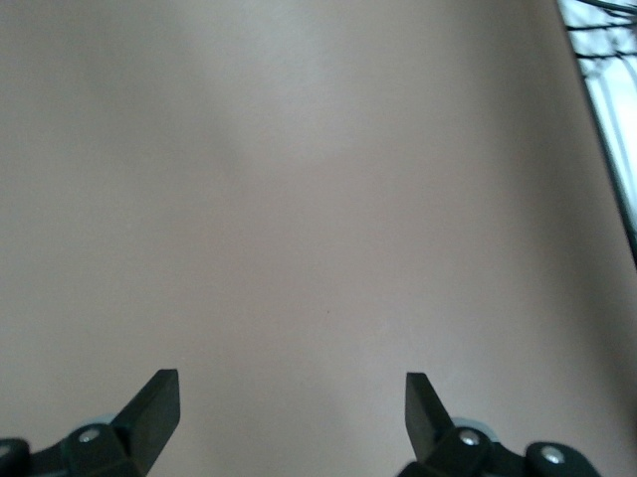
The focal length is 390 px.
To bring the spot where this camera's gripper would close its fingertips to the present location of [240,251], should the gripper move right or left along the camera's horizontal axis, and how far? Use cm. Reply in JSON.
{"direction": "left", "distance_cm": 7.8}

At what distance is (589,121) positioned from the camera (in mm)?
437

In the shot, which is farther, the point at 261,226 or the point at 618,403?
the point at 618,403

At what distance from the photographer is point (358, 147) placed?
426 millimetres

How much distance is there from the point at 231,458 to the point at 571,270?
449mm

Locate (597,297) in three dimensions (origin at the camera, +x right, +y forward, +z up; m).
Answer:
(0.326, 0.449, -0.068)

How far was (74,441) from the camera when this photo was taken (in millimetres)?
102

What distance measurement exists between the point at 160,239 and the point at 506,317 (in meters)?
0.40

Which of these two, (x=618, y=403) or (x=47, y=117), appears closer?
(x=47, y=117)

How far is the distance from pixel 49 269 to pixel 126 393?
0.526 ft

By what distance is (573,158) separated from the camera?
439 mm

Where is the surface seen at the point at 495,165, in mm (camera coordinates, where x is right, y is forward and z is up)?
(198, 435, 85)

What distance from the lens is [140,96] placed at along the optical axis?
41.2 cm

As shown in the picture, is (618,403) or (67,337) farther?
(618,403)

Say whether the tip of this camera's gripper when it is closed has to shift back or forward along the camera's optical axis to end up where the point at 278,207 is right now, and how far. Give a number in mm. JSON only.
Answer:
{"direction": "forward", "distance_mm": 261}

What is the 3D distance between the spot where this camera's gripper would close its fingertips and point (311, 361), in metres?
0.28

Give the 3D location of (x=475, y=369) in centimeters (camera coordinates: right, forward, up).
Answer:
(17.9, 44.5, -15.0)

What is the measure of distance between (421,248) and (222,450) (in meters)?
0.32

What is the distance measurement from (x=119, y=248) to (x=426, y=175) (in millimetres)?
348

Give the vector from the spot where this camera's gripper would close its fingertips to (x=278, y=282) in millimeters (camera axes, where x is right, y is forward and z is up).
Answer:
(-37, 265, 12)

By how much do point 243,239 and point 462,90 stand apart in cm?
29.6

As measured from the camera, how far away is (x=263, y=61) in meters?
0.42

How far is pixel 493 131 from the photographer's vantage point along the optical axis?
1.421 ft

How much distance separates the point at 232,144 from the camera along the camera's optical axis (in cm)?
41.9

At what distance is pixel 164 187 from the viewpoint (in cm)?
41.8
